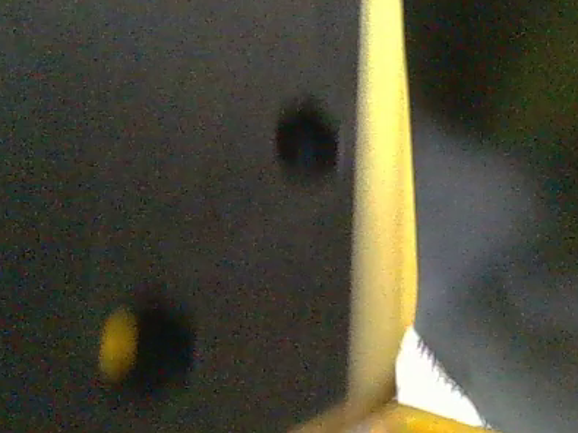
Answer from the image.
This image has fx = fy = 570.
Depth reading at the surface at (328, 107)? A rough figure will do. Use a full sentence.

The picture puts the surface at (328, 107) at a depth of 4cm.

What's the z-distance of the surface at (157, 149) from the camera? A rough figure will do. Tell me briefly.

The camera is separated from the surface at (157, 149) by 3cm.

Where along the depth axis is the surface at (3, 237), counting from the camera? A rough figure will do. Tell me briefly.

The surface at (3, 237) appears at a camera distance of 3cm.

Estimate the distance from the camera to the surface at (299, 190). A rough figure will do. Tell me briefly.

The surface at (299, 190) lies at roughly 4cm from the camera.

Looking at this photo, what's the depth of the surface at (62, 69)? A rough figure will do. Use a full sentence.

Relative to the camera, the surface at (62, 69) sits at a depth of 3cm.

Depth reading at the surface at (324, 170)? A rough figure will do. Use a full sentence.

The surface at (324, 170) has a depth from the camera of 4cm.

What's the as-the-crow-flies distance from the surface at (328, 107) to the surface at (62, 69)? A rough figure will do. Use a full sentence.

A straight line from the surface at (328, 107) to the surface at (62, 69) would be 2cm long.

